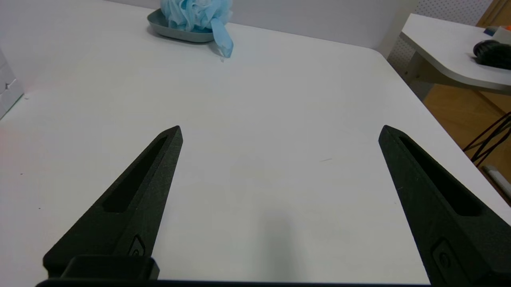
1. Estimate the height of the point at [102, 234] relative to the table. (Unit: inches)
4.9 inches.
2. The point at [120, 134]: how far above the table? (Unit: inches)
0.0 inches.
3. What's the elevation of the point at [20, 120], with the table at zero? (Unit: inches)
0.0 inches.
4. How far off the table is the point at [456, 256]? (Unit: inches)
5.2 inches.
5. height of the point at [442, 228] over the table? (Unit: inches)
5.2 inches.
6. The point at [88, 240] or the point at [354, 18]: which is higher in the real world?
The point at [88, 240].
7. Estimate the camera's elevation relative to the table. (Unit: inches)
7.5 inches.
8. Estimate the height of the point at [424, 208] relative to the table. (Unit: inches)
5.1 inches.
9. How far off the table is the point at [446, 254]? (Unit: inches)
5.1 inches.
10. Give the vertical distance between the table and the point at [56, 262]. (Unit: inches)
4.9 inches.
